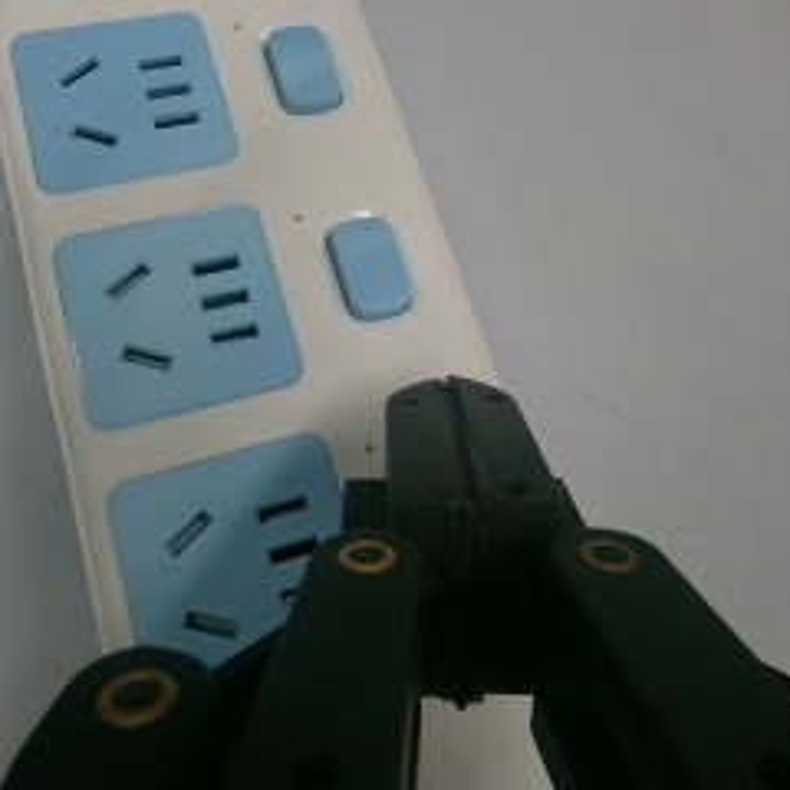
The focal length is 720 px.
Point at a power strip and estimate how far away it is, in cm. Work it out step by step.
Location: (176, 311)
Endpoints: (39, 345), (449, 260)
Span in the image = √((449 − 39)² + (345 − 260)²) = 419 px
Actual span ≈ 7.1 cm
Distance = focal length × actual span ÷ span in the image = 720 × 7.1 ÷ 419 = 12.2 cm
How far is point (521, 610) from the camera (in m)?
0.078
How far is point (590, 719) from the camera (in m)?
0.065
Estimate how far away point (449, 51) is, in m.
0.178
